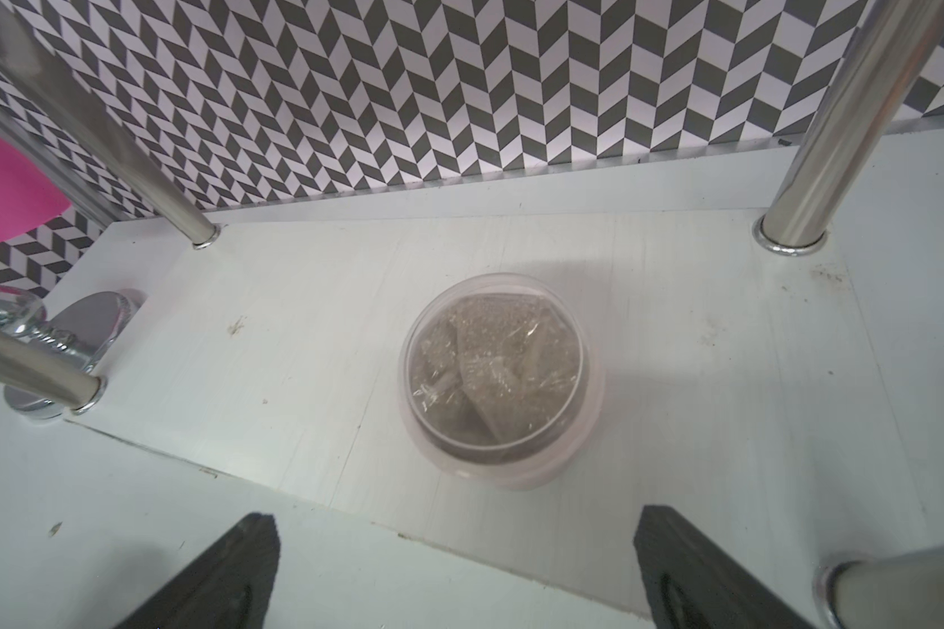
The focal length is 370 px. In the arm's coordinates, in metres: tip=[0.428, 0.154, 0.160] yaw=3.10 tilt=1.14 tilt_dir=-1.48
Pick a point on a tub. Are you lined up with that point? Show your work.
Tub: pixel (500, 379)
Going straight down, the gripper lands at: (515, 576)
Gap right in the picture ≈ 0.014 m, after correcting for the viewing angle (in raw pixels, the point is left of the landing spot)
Gap up in the picture ≈ 0.048 m
Picture right, in the arm's axes = (cos(yaw), sin(yaw)) = (cos(3.10), sin(3.10)) = (-0.999, 0.042)
Picture up, in the arm's axes = (-sin(yaw), cos(yaw)) = (-0.042, -0.999)
Move = gap right × picture right + gap up × picture up = 0.014 × (-0.999, 0.042) + 0.048 × (-0.042, -0.999) = (-0.016, -0.047) m
Goal = tip + move = (0.428, 0.154) + (-0.016, -0.047) = (0.412, 0.107) m
Length of the move = √((-0.016)² + (-0.047)²) = 0.050 m
Lined up (within 0.02 m)? 0.050 ≥ 0.02, so no
